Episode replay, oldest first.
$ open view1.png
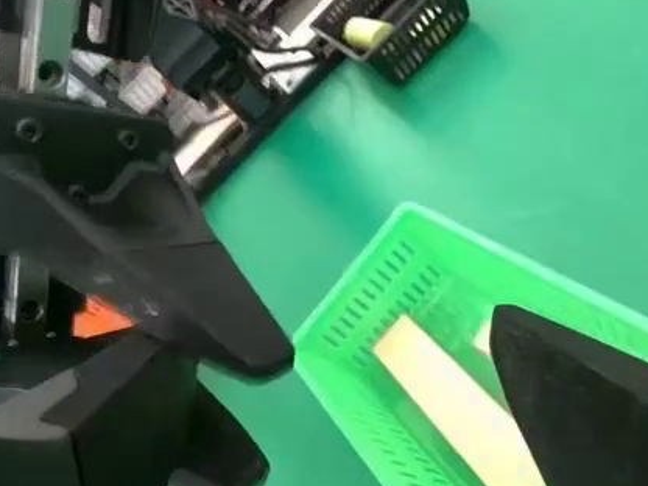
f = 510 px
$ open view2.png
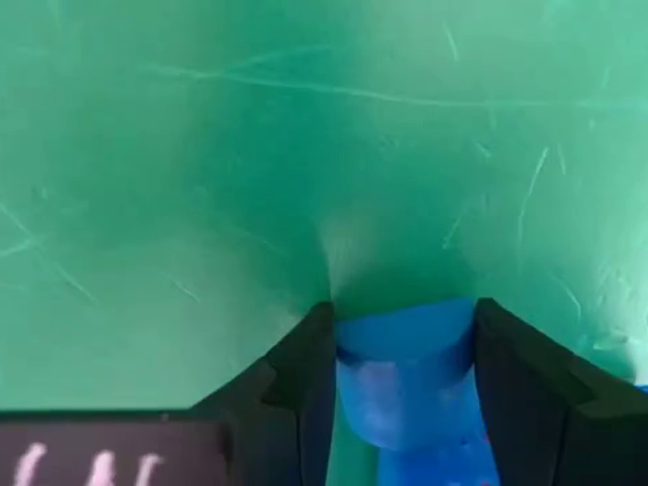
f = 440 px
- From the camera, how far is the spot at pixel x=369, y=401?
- 10.4 cm.
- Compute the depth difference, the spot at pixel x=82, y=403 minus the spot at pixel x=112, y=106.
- 3.3 cm.
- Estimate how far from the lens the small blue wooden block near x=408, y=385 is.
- 9.8 cm.
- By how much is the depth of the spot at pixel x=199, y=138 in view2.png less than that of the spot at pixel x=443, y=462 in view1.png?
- 16.8 cm.
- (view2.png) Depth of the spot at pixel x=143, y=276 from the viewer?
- 9.5 cm.
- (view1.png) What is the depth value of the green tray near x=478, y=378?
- 26.2 cm.
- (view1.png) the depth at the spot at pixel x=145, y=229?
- 10.0 cm.
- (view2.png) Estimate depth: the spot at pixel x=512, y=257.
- 10.1 cm.
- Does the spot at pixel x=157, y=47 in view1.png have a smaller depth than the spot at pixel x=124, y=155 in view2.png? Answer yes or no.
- No.
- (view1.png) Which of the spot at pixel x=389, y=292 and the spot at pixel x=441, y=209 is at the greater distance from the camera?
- The spot at pixel x=441, y=209.
